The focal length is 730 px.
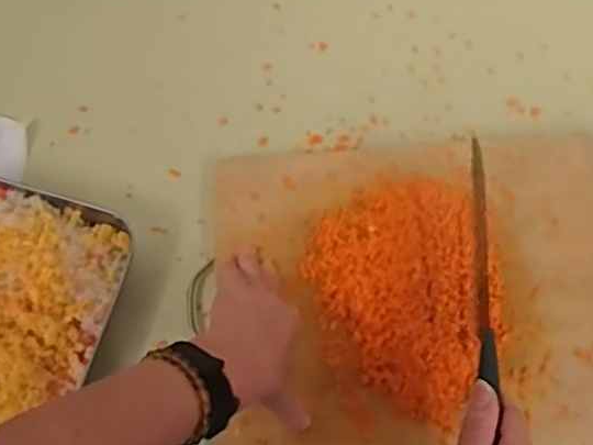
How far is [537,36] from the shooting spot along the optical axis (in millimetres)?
721

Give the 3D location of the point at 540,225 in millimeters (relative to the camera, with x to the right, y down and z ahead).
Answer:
(218, 3, 649)

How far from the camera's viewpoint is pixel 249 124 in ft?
2.310

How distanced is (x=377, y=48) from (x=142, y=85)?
236 millimetres

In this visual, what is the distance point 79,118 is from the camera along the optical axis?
2.322 ft

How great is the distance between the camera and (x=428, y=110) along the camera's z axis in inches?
27.64

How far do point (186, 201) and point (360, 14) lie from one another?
25.7cm

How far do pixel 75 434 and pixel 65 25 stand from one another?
468 mm

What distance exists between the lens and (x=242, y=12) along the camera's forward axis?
0.737 metres

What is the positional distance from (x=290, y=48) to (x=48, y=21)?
24.1 cm

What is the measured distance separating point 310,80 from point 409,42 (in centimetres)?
10.7

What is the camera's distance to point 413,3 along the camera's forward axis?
0.730 metres

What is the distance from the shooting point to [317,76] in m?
0.721

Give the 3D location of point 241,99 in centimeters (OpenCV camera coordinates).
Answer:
(-5.4, -12.1, 71.1)

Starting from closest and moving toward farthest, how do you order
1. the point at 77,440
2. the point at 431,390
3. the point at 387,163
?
the point at 77,440
the point at 431,390
the point at 387,163

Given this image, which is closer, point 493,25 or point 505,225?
point 505,225

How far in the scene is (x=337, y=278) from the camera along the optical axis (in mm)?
637

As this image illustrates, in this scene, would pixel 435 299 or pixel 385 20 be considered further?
pixel 385 20

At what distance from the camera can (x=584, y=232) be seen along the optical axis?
0.646m

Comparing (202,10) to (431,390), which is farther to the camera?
(202,10)

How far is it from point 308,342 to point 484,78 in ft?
1.017

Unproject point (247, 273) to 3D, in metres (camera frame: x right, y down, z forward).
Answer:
(-0.042, 0.043, 0.637)

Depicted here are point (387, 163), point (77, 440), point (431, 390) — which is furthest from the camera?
point (387, 163)
